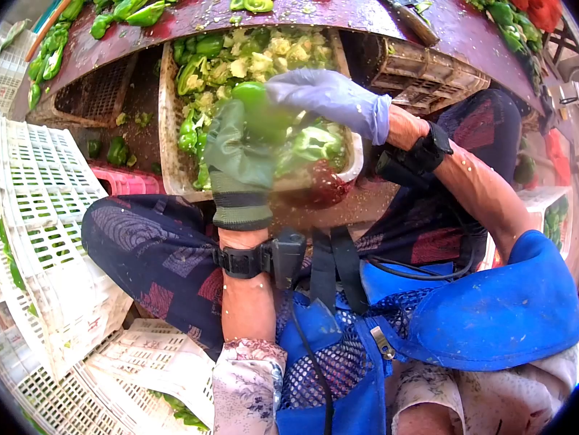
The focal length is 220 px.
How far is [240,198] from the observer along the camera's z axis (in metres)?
0.220

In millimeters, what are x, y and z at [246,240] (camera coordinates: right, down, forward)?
(-45, 25, 230)

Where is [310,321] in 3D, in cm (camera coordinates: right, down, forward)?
(2.6, 12.7, 25.0)

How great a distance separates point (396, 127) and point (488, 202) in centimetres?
13.8

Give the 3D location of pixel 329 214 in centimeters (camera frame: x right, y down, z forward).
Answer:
(11.6, -0.9, 64.4)

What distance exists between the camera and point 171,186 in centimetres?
36.4

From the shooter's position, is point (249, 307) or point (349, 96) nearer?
point (349, 96)

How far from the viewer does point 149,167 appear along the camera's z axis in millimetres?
650

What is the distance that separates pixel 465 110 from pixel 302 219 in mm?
503

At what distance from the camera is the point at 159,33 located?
24.8 cm

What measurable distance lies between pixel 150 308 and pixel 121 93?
0.838 m

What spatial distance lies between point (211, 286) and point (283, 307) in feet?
0.330

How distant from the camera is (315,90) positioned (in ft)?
0.639

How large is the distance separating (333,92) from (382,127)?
0.059 meters

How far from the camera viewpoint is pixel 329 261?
0.295 m

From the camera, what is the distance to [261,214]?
0.234m

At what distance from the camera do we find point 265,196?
0.777ft

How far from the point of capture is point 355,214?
0.645 m

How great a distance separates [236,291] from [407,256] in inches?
8.88
